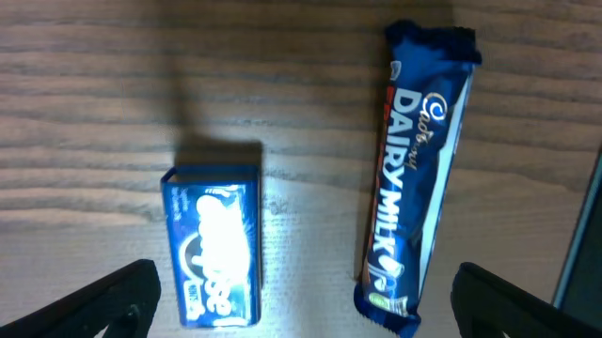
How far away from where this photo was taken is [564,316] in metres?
0.062

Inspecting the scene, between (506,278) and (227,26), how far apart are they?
20.6cm

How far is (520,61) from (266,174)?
0.127 metres

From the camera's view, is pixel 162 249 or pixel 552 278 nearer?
pixel 162 249

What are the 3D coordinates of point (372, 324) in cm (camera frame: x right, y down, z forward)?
(4.3, 9.5, 18.6)

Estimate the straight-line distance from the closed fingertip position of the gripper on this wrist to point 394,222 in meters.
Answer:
0.055

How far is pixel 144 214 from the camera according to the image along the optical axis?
14.8 cm

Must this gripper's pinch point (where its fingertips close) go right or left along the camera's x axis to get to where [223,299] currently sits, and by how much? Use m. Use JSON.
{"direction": "left", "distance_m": 0.036}

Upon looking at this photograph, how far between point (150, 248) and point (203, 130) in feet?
0.227

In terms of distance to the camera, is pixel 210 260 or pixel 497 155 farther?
pixel 497 155

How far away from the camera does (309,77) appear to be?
13.2 cm

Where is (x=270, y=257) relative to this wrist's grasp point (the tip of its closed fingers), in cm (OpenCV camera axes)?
(-1.6, 1.3, 6.7)

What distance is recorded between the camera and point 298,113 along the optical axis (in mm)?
137

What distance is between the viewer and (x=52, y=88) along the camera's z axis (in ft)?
0.409

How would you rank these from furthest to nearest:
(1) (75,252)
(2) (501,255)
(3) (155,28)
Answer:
(2) (501,255)
(1) (75,252)
(3) (155,28)

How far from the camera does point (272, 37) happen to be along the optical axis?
0.125m

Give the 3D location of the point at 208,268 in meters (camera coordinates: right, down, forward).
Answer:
(-0.042, 0.043, 0.134)

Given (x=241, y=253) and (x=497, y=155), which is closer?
(x=241, y=253)

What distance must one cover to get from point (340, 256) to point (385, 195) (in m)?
0.054

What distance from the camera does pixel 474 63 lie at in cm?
11.1

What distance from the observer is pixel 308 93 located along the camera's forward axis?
0.134 metres

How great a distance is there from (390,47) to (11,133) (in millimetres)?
164

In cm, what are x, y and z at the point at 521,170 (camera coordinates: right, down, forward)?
(11.3, 0.1, 15.7)

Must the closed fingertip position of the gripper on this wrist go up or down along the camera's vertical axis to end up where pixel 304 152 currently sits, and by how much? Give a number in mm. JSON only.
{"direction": "up", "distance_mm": 42}

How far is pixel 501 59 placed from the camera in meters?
0.136

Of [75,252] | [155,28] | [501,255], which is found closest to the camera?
[155,28]

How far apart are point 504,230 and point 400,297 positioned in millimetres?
75
